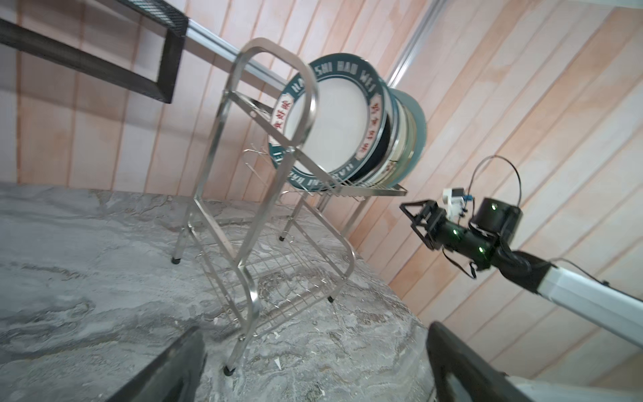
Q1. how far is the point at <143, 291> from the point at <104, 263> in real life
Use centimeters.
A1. The real-world distance between the point at <104, 263> and the point at <143, 291> is approximately 8.3 centimeters.

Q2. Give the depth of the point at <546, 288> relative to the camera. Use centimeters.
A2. The distance from the camera to the point at <546, 288> is 38.4 centimeters.

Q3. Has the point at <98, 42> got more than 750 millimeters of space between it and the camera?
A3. no

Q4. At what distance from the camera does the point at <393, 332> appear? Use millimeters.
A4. In camera coordinates, the point at <393, 332> has a depth of 631 millimeters.

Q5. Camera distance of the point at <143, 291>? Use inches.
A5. Seen from the camera, the point at <143, 291> lies at a depth of 15.0 inches.

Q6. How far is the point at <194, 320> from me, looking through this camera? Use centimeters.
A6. The point at <194, 320> lies at roughly 38.7 centimeters from the camera.

